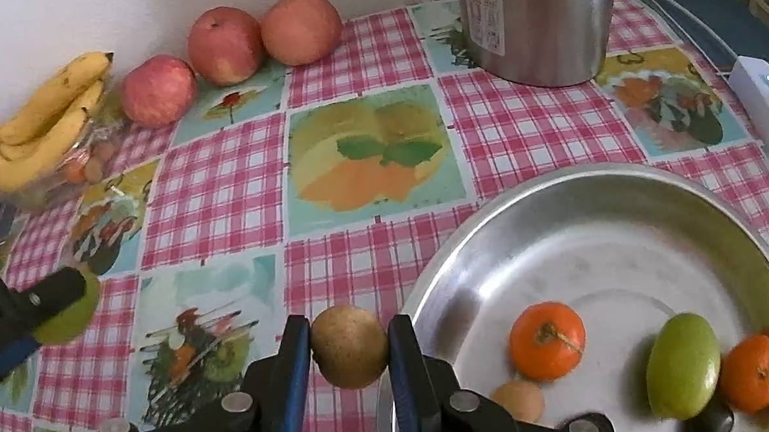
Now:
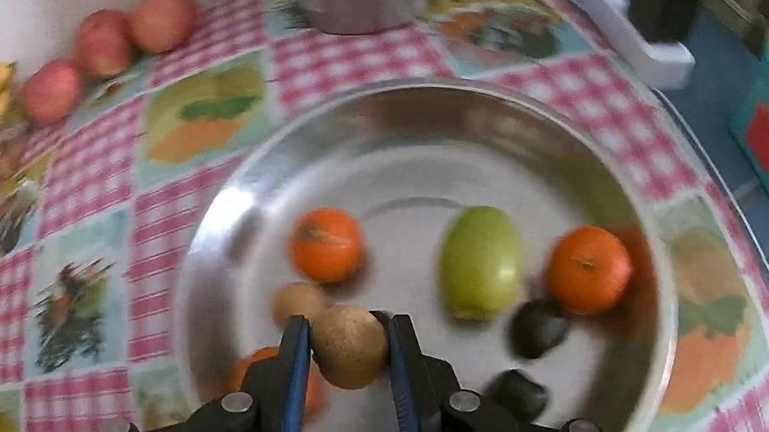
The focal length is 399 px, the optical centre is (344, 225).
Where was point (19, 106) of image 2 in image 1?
[114, 103]
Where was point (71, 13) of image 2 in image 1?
[183, 6]
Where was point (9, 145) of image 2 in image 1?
[99, 147]
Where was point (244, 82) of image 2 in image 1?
[414, 122]
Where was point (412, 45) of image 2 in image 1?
[594, 110]
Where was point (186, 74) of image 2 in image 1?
[335, 99]
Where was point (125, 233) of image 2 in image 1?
[275, 286]
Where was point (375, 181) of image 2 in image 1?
[582, 268]
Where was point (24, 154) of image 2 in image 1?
[116, 157]
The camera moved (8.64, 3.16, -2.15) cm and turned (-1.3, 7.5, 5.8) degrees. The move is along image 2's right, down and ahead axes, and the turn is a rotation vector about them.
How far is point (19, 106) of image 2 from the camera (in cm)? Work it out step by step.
Same point in image 1: (114, 103)
Lens distortion: too large to triangulate
Depth: about 35.1 cm
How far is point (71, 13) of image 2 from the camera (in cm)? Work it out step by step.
Same point in image 1: (183, 6)
Lens distortion: too large to triangulate
Depth: about 33.5 cm
